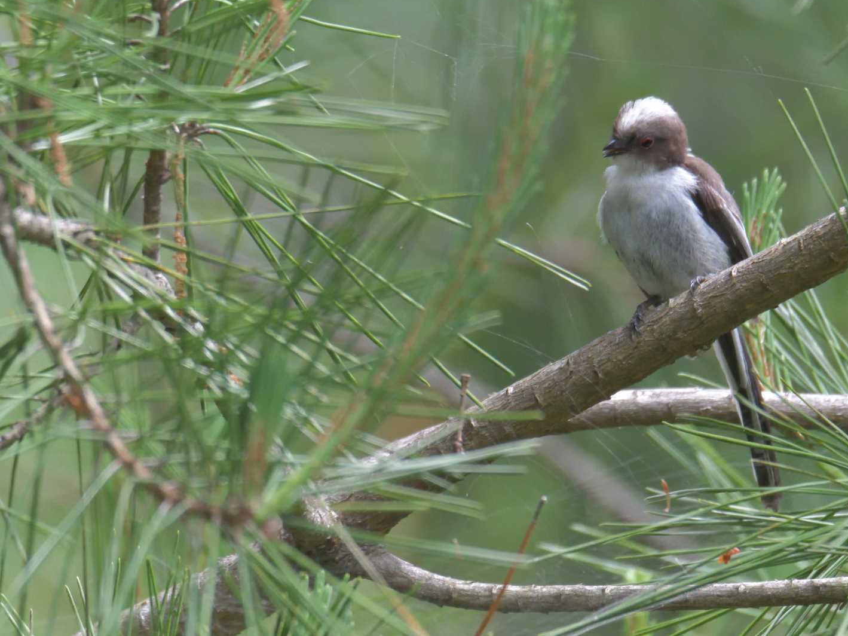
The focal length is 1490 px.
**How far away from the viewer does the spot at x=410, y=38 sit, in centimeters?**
49.0 cm

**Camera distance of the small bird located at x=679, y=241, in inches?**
17.2 in

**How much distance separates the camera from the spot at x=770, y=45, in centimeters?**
51.3 cm

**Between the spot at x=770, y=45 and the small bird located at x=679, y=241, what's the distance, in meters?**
0.107 m

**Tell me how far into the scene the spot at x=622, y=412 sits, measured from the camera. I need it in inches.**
14.3 in

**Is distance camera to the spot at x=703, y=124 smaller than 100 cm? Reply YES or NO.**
YES

